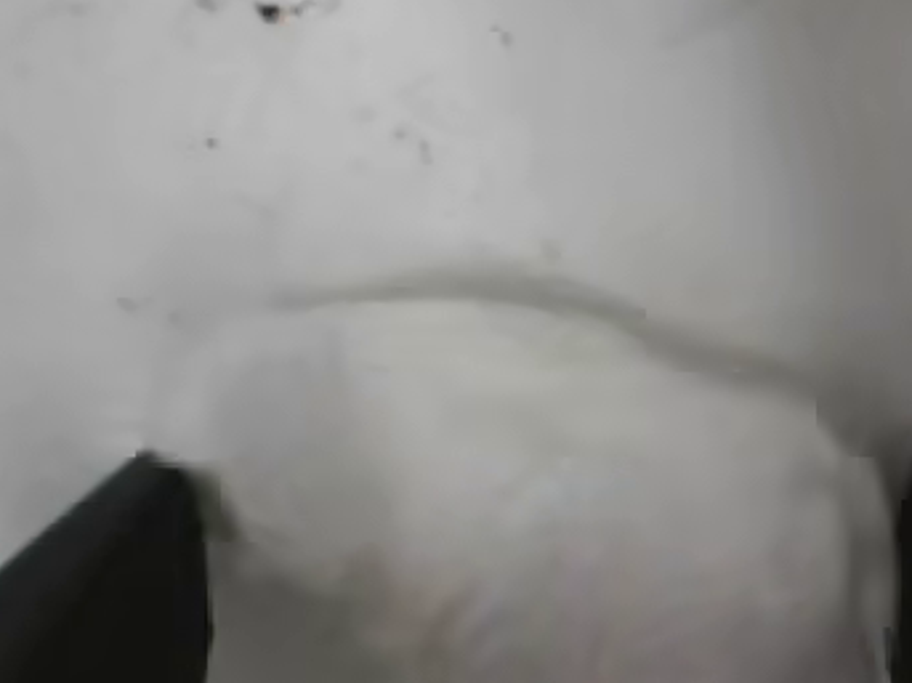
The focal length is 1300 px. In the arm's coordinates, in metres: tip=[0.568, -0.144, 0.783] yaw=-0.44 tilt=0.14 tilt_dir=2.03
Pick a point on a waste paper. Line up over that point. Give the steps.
Waste paper: pixel (549, 554)
Where the gripper would land: (554, 555)
Gap right in the picture: about 0.000 m
Gap up in the picture: about 0.005 m
Picture right, in the arm's axes = (cos(yaw), sin(yaw)) = (cos(-0.44), sin(-0.44)) = (0.905, -0.426)
Picture up, in the arm's axes = (-sin(yaw), cos(yaw)) = (0.426, 0.905)
Move = gap right * picture right + gap up * picture up = 0.000 * (0.905, -0.426) + 0.005 * (0.426, 0.905) = (0.002, 0.005) m
New position = tip + move = (0.568, -0.144) + (0.002, 0.005) = (0.570, -0.139) m
Length of the move = sqrt(0.002^2 + 0.005^2) = 0.005 m
Lined up before moving (within 0.02 m)? 0.005 < 0.02, so yes
